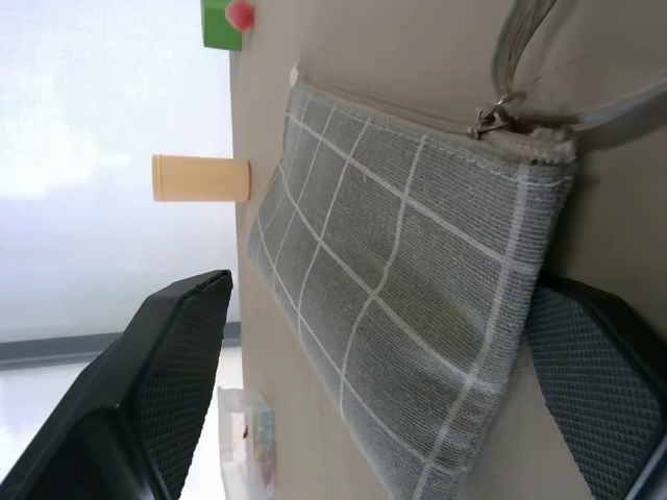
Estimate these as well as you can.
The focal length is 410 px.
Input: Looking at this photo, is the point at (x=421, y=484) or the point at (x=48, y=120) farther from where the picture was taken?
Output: The point at (x=48, y=120).
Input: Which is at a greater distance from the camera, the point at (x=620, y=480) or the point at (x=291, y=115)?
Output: The point at (x=291, y=115).
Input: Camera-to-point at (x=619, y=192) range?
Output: About 7.7 centimetres.
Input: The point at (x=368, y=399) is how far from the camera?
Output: About 12.6 centimetres.
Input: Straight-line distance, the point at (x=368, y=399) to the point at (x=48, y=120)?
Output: About 84.5 centimetres.
